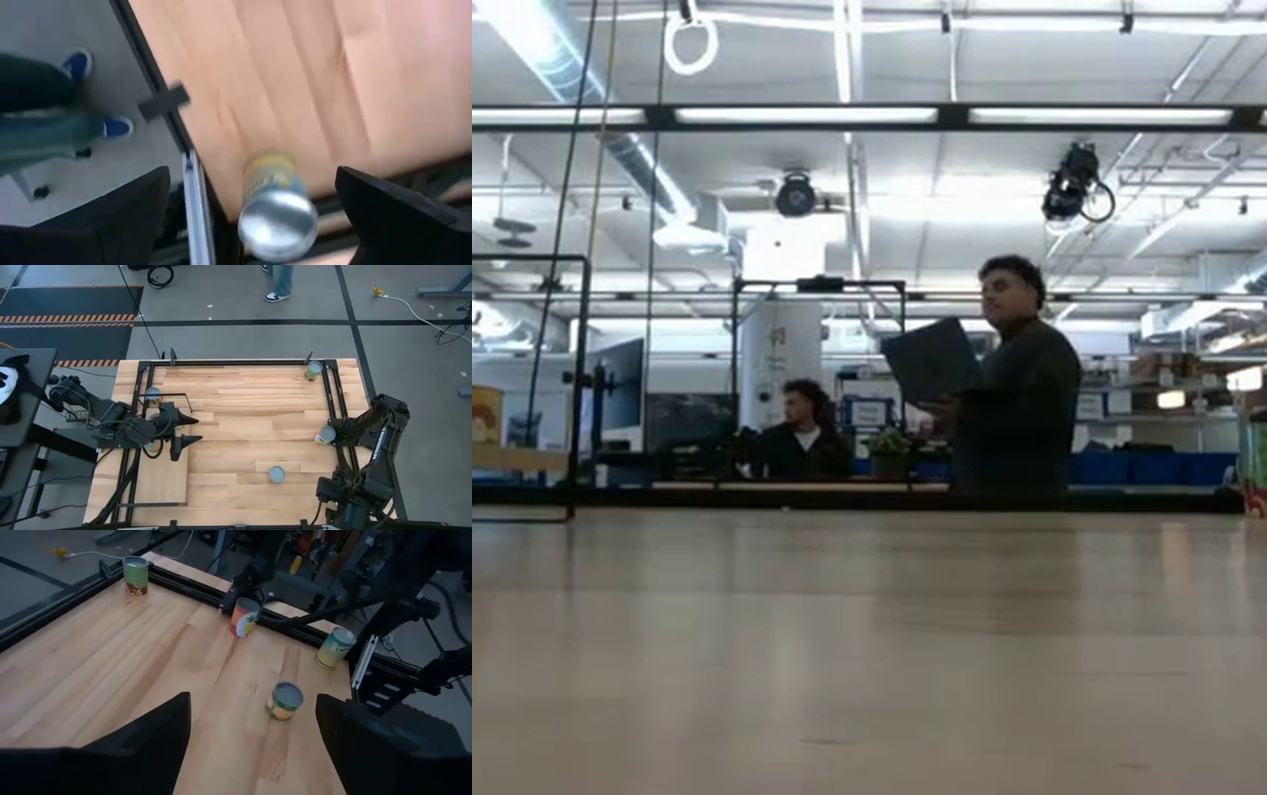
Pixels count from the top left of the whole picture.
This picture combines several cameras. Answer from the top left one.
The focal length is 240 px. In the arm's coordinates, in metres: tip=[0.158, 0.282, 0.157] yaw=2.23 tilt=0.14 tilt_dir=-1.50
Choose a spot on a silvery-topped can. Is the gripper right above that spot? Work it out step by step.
Silvery-topped can: at (277, 209)
Where the gripper would land: (260, 108)
Error right in the image ≈ 0.016 m
Error up in the image ≈ -0.067 m
Image right, in the arm's axes = (cos(yaw), sin(yaw)) = (cos(2.23), sin(2.23)) = (-0.612, 0.790)
Image up, in the arm's axes = (-sin(yaw), cos(yaw)) = (-0.790, -0.612)
Move = error right · image right + error up · image up = 0.016 · (-0.612, 0.790) + (-0.067) · (-0.790, -0.612) = (0.043, 0.054) m
New position = tip + move = (0.158, 0.282) + (0.043, 0.054) = (0.201, 0.336) m
Distance to move = √(0.043² + 0.054²) = 0.069 m
Lined up (within 0.02 m)? 0.069 ≥ 0.02, so no
